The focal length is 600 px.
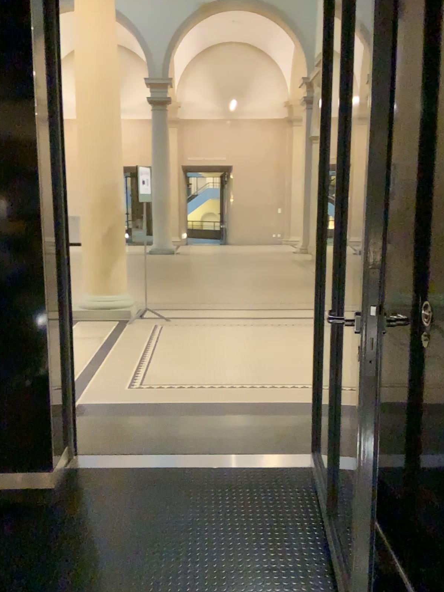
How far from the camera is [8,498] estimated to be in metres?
2.87

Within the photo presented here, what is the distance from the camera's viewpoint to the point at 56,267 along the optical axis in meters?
3.14

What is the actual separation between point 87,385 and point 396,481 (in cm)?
251

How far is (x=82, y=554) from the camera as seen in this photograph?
2.46 m

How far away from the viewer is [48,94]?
2963 mm

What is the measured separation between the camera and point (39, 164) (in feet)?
9.72

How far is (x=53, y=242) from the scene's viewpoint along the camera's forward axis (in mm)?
3110

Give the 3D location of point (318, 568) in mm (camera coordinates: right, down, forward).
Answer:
(380, 1079, 2372)

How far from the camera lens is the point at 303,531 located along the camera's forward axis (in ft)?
8.55

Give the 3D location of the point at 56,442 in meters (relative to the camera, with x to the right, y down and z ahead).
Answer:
(-0.82, 0.73, 2.96)

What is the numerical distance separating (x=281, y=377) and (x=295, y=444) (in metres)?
1.16

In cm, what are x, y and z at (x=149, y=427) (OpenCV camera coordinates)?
(-46, 83, 374)

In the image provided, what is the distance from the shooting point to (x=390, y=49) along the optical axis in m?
2.08

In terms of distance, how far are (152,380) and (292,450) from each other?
5.05 feet

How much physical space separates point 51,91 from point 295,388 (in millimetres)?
2616

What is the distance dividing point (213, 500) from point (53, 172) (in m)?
1.83

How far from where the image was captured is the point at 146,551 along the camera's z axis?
2474 mm
